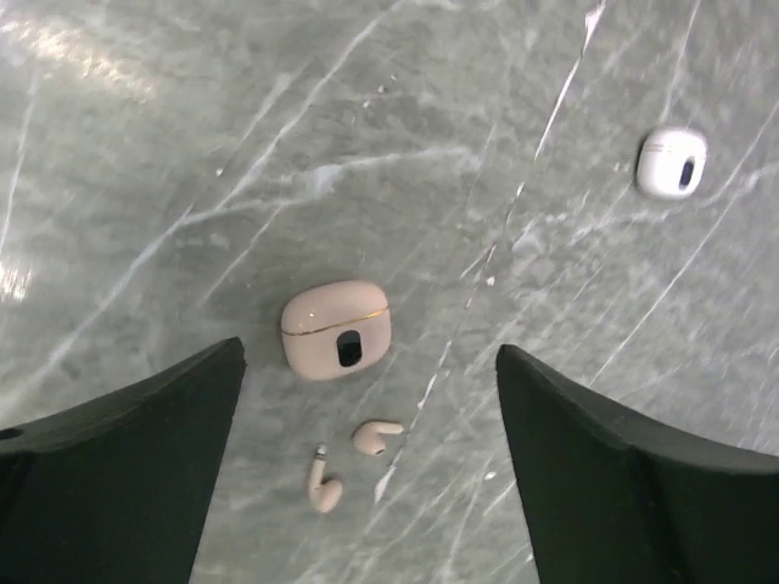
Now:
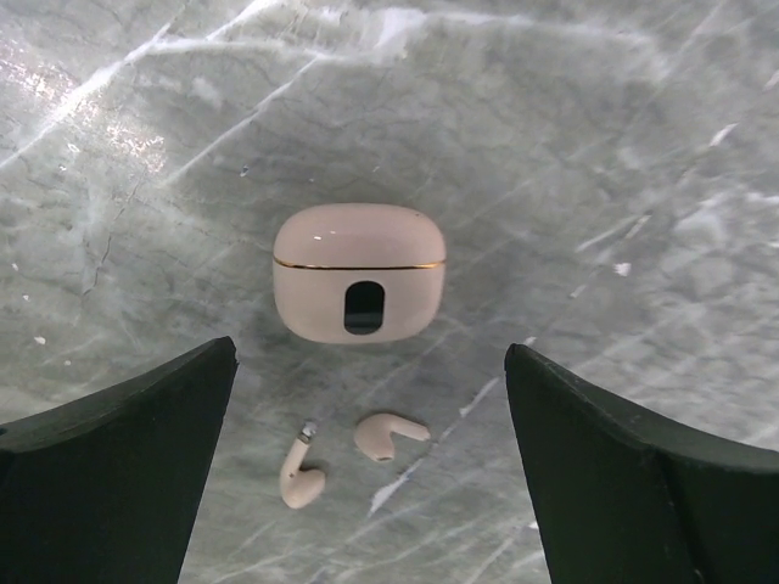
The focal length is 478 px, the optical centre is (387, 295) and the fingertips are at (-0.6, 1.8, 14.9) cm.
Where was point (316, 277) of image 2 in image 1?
[317, 337]
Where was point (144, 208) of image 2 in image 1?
[187, 325]
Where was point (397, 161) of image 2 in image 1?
[341, 252]
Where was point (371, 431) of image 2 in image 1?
[365, 435]
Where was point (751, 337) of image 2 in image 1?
[579, 302]
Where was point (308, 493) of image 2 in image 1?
[332, 498]
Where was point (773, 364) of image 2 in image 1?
[598, 314]
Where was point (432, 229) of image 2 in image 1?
[376, 288]
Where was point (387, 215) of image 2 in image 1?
[347, 287]
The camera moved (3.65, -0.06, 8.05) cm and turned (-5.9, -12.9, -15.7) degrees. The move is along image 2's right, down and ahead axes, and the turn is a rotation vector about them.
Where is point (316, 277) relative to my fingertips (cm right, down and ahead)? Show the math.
Same point in image 1: (317, 337)
Lens distortion: small
With the camera's turn undone = (317, 337) rotated by (5.9, 12.9, 15.7) degrees = (422, 282)
Shift in x = 422 - 316 = 106 px
Pixels from centre = 422 - 387 = 35 px
Depth = (focal length * move right - pixels from centre * move ahead) / shift = (478 * 3.65 - 35 * 8.05) / 106 = (1744.7 - 281.75) / 106 = 1462.95 / 106 = 13.8 cm
Right of the camera = (x - centre x) * depth / focal length = (316 - 387) * 13.8 / 478 = -2.0 cm
Down from the camera = (y - centre y) * depth / focal length = (277 - 295) * 13.8 / 478 = -0.5 cm
Offset = (right, down, depth) - fingertips = (-2.0, -0.5, 13.8) - (-0.6, 1.8, 14.9) = (-1.4, -2.3, -1.1) cm
Between the fingers? no
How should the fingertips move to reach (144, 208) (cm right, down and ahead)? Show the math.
Same point in image 1: (187, 325)
Lens distortion: small
With the camera's turn undone = (187, 325) rotated by (5.9, 12.9, 15.7) degrees = (309, 238)
Shift in x = 309 - 144 = 165 px
Pixels from centre = 309 - 387 = -78 px
Depth = (focal length * move right - pixels from centre * move ahead) / shift = (478 * 3.65 - (-78) * 8.05) / 165 = (1744.7 - (-627.9)) / 165 = 2372.6 / 165 = 14.4 cm
Right of the camera = (x - centre x) * depth / focal length = (144 - 387) * 14.4 / 478 = -7.3 cm
Down from the camera = (y - centre y) * depth / focal length = (208 - 295) * 14.4 / 478 = -2.6 cm
Offset = (right, down, depth) - fingertips = (-7.3, -2.6, 14.4) - (-0.6, 1.8, 14.9) = (-6.7, -4.4, -0.5) cm
Between the fingers? no
